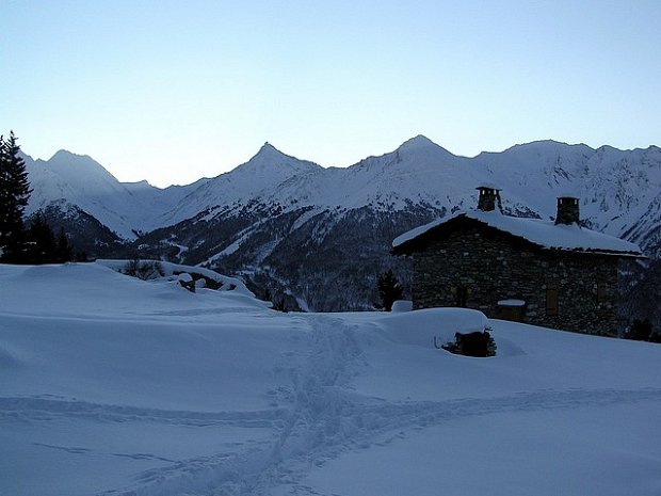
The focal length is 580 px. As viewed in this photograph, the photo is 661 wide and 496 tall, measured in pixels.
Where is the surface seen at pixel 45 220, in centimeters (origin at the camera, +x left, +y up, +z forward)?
(2180, 212, 4406)

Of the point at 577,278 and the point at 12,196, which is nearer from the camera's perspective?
the point at 577,278

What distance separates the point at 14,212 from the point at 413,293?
2866 centimetres

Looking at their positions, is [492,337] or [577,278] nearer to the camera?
[492,337]

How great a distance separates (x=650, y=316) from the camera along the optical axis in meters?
72.5

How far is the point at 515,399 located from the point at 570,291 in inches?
482

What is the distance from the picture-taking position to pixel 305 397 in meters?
8.70

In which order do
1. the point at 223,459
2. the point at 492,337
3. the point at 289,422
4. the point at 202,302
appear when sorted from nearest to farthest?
the point at 223,459 → the point at 289,422 → the point at 492,337 → the point at 202,302

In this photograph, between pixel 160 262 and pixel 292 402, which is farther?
pixel 160 262

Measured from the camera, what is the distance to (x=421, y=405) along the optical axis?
29.3 ft

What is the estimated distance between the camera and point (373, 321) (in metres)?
14.2

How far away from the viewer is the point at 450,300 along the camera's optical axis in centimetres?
2111

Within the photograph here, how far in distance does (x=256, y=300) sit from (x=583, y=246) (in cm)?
1328

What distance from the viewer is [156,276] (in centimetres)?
3042

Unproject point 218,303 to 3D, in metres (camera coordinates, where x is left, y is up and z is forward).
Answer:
(3.97, -1.96, 20.34)

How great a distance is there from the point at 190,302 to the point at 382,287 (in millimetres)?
14823

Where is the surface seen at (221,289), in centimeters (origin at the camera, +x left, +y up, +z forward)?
(583, -222, 3073)

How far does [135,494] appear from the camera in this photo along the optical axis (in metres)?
4.76

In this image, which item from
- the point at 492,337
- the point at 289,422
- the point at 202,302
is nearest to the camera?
the point at 289,422

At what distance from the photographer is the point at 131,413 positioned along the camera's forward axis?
6934 millimetres

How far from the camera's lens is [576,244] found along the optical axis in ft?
67.2

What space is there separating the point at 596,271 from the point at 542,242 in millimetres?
3417

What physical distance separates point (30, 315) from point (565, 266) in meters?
17.2
